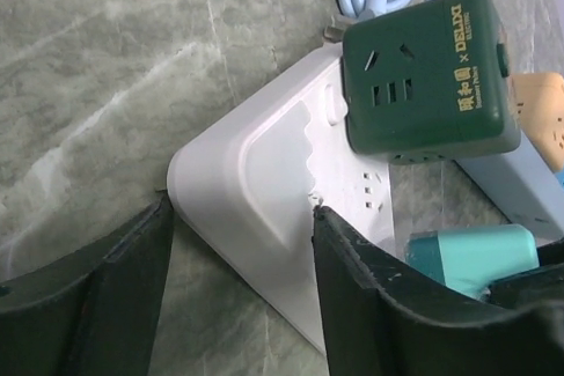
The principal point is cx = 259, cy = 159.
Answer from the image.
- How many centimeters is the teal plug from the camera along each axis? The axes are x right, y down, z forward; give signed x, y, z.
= (7.4, 3.7, 16.4)
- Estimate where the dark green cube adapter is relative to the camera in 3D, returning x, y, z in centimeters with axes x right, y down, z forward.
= (6.2, -3.5, 16.9)
